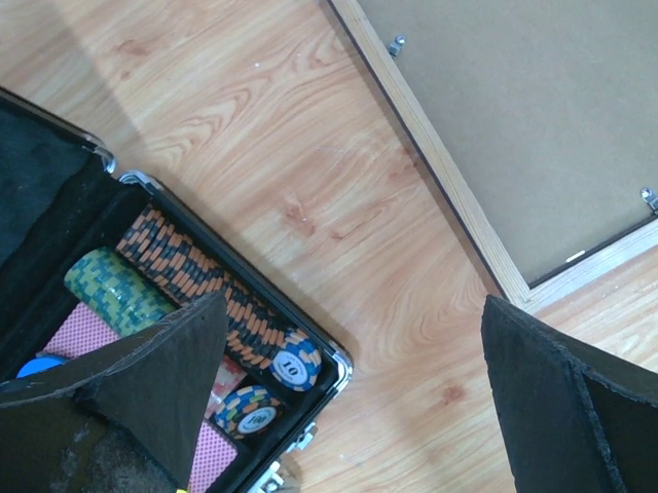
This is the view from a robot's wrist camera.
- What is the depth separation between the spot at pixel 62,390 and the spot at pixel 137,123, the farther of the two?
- Approx. 28 cm.
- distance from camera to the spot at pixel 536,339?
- Approx. 10 cm.
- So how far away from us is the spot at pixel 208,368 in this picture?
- Approx. 13 cm.
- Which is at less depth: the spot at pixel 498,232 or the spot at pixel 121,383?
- The spot at pixel 121,383.
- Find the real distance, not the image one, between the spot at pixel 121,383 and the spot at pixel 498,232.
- Approx. 28 cm.
